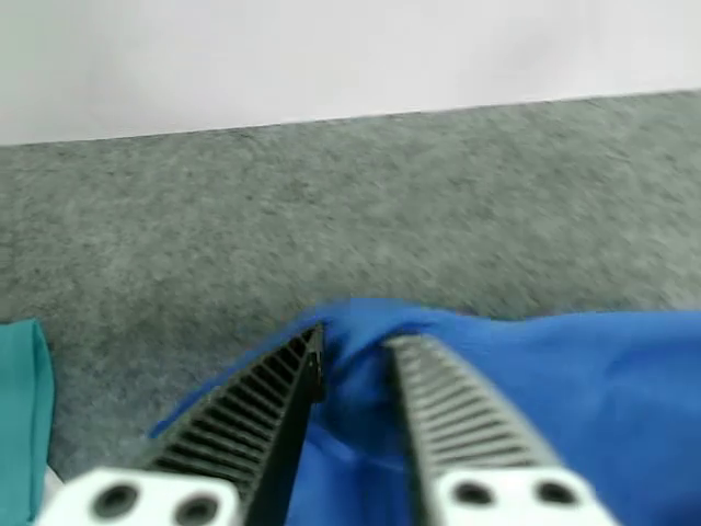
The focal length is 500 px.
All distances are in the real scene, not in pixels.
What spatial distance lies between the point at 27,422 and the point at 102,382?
35 mm

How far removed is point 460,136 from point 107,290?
233mm

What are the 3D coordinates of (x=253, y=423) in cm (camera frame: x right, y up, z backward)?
(-1.7, -3.1, -9.4)

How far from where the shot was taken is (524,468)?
7.9cm

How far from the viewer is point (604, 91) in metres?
0.355

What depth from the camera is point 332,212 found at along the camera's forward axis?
11.70 inches

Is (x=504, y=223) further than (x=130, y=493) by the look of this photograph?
Yes

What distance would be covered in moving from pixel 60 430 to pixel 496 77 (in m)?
0.340

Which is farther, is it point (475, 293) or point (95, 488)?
point (475, 293)

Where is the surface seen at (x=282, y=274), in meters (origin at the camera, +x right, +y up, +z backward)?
(-0.034, -0.008, -0.278)

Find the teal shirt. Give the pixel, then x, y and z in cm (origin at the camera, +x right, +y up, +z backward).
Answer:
(22, 395), at (-15.3, -6.5, -23.9)

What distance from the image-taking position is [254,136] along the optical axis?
319 millimetres

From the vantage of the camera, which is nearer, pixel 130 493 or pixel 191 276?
pixel 130 493

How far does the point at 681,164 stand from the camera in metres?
0.330

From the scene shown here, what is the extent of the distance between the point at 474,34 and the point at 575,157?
107 millimetres

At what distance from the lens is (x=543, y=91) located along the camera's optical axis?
0.352m

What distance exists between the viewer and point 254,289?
10.77 inches

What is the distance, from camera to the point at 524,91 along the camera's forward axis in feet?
1.150

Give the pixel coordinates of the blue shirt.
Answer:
[548,372]
